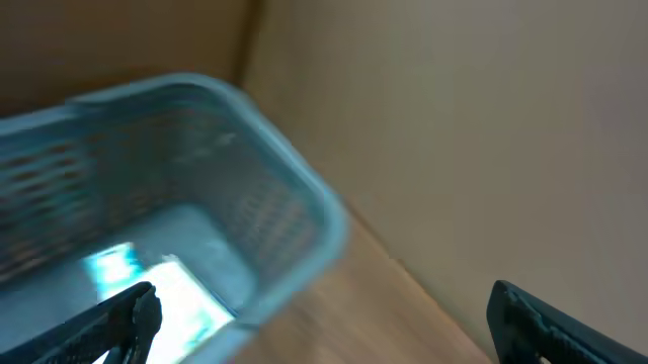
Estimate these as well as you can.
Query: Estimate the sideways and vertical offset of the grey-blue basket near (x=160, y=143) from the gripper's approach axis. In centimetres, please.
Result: 23.1 left, 7.9 down
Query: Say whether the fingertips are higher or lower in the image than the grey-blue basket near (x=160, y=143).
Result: lower
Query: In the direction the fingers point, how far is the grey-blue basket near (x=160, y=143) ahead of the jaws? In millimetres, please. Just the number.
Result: 365
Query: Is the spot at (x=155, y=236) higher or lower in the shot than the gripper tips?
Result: higher
